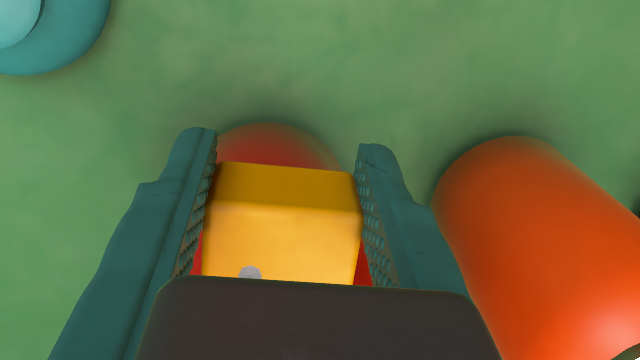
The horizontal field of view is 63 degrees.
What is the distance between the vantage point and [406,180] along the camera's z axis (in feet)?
1.17

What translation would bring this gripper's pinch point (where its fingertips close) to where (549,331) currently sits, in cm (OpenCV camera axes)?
(10.9, 7.2, 5.8)

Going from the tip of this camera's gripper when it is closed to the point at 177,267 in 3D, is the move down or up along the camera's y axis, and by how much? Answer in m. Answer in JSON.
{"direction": "down", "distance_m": 0.024}

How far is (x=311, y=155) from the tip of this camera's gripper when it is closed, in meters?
0.12

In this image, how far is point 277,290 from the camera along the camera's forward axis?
0.160ft

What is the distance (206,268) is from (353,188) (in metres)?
0.05

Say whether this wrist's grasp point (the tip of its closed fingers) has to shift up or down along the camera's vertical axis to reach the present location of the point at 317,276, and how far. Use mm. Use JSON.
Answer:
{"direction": "down", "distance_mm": 34}

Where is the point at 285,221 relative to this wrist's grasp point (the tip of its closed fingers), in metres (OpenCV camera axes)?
(0.001, 0.018, -0.027)

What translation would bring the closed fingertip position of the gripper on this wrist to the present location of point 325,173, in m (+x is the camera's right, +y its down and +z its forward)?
(0.012, 0.004, -0.005)

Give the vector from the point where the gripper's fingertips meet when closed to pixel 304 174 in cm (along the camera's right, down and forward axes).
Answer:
(0.6, 0.5, -0.7)

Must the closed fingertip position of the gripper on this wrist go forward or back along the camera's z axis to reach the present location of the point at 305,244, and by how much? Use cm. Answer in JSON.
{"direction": "back", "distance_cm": 2.3}

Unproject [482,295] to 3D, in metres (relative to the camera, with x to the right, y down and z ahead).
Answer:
(0.086, 0.061, 0.278)

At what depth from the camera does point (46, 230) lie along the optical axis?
0.34 m

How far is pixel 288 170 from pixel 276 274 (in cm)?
3.2

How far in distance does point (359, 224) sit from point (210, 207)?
4.0cm

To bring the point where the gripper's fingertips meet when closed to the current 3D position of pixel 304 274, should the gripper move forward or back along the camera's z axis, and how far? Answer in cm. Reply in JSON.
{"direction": "back", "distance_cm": 1.9}

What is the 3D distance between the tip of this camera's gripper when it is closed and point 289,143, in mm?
123

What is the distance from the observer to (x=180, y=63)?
0.983ft

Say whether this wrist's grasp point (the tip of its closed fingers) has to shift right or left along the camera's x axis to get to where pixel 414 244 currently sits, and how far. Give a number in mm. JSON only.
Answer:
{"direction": "right", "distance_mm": 32}

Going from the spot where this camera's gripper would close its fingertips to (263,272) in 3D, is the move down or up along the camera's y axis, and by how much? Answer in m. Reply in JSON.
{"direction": "down", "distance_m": 0.032}
